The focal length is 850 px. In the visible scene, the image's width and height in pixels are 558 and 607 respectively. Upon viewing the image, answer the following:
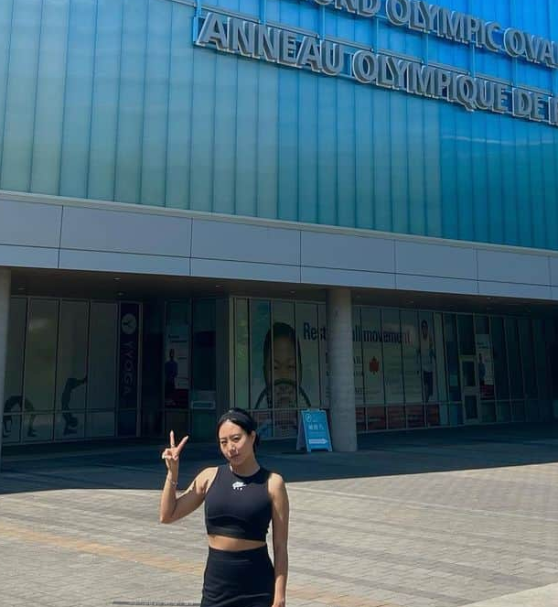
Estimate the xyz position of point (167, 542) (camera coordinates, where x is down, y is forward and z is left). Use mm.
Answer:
(3265, 11710, 1527)

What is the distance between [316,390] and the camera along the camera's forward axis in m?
29.3

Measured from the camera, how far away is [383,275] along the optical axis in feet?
82.5

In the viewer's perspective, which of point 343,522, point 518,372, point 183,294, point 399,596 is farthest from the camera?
point 518,372

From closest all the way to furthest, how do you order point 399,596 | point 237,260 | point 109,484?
point 399,596 → point 109,484 → point 237,260

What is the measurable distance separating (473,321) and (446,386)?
3.26 m

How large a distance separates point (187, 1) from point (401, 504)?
14.1 metres

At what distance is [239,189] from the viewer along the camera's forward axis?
2269 centimetres

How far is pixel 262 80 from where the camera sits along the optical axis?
23677 millimetres

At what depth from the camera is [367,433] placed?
31461 millimetres

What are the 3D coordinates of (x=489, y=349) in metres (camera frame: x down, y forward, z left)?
(1.95, 37.29, -9.04)

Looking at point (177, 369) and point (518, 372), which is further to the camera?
point (518, 372)

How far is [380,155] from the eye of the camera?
26.1 m

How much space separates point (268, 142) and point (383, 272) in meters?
5.12

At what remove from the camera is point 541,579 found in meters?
9.68

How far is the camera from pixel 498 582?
31.2 ft

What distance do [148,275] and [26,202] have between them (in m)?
3.49

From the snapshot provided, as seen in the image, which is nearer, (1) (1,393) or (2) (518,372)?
(1) (1,393)

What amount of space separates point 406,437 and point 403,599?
2221 cm

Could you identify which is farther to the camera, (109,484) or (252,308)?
(252,308)

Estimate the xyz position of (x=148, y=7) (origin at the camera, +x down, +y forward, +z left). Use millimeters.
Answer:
(-7531, 21374, 3321)

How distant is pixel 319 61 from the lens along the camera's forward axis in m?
24.9

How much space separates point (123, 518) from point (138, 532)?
119 centimetres
